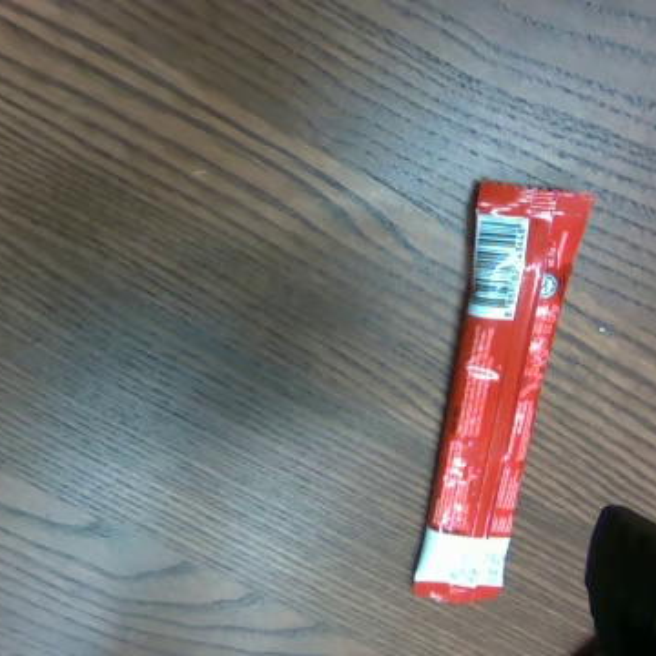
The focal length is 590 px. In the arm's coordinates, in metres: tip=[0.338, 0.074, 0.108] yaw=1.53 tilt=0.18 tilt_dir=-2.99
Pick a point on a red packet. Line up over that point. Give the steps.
Red packet: pixel (533, 219)
Where the gripper would land: (275, 335)
Offset right in the image: about 0.080 m
Offset up in the image: about 0.042 m
Image right, in the arm's axes = (cos(yaw), sin(yaw)) = (cos(1.53), sin(1.53)) = (0.041, 0.999)
Image up, in the arm's axes = (-sin(yaw), cos(yaw)) = (-0.999, 0.041)
Move = offset right * image right + offset up * image up = 0.080 * (0.041, 0.999) + 0.042 * (-0.999, 0.041) = (-0.039, 0.082) m
New position = tip + move = (0.338, 0.074) + (-0.039, 0.082) = (0.299, 0.156) m
Length of the move = sqrt((-0.039)^2 + 0.082^2) = 0.091 m
Lined up before moving (within 0.02 m)? 0.091 >= 0.02, so no
